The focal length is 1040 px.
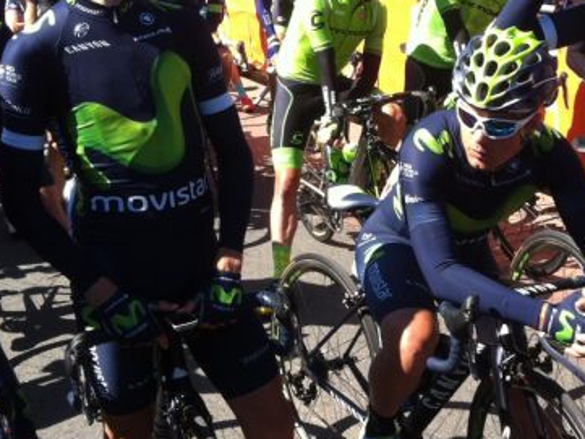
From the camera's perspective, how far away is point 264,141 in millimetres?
11294

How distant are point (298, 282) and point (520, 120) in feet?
6.20

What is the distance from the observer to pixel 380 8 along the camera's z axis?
280 inches

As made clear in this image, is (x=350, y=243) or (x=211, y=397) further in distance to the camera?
(x=350, y=243)

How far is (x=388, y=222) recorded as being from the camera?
4.08 m

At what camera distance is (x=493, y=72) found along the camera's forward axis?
333 centimetres

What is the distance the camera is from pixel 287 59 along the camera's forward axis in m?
6.99

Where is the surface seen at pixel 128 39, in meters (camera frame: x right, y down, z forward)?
(-0.50, -0.56, 3.27)

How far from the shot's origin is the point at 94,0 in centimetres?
326

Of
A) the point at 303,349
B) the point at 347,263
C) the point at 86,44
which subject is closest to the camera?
the point at 86,44

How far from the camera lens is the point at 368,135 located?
7278 mm

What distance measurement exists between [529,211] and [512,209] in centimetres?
359

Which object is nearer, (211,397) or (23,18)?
(211,397)

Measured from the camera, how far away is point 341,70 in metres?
7.24

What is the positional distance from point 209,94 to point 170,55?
0.22 metres

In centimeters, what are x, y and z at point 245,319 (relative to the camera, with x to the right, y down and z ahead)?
(-15, 33, 346)

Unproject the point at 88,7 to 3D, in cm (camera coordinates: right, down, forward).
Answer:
(-62, -65, 326)

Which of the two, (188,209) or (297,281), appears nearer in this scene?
(188,209)

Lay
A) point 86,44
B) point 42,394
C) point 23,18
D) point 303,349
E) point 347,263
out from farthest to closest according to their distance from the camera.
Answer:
point 23,18, point 347,263, point 42,394, point 303,349, point 86,44

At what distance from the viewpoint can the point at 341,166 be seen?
762 cm

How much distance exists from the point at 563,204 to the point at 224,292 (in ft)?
4.07

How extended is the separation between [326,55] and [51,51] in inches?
145

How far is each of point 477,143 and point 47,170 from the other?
424 centimetres
